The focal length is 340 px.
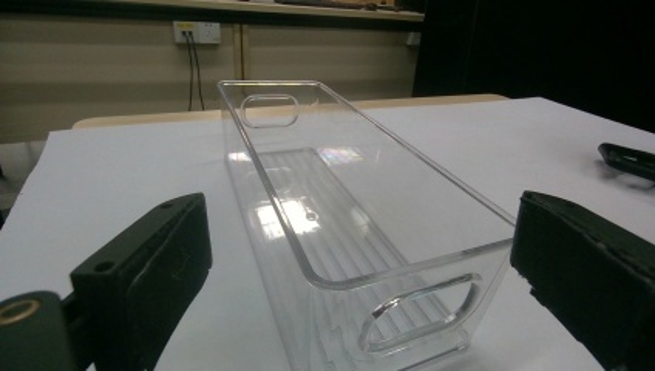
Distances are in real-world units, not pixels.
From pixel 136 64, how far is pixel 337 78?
0.911m

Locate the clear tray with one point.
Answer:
(346, 209)

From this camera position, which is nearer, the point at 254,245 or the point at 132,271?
the point at 132,271

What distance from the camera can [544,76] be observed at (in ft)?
3.847

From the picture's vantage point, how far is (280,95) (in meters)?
0.321

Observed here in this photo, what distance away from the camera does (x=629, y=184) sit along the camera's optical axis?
366mm

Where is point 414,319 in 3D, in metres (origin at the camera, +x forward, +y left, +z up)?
(0.187, -0.048, -0.075)

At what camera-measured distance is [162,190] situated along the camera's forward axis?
0.284 metres

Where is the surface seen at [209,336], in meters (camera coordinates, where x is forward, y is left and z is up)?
(0.178, 0.063, -0.081)

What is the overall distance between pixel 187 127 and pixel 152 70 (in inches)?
44.71

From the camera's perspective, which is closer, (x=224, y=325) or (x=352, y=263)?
(x=224, y=325)

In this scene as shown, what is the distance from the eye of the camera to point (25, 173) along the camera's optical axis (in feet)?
4.975

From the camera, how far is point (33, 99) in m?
1.188

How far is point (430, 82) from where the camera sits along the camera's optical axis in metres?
1.501

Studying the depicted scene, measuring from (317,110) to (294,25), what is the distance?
93.3 cm

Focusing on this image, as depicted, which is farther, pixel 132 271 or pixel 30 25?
pixel 30 25

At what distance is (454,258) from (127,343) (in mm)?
107

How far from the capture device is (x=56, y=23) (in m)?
1.118
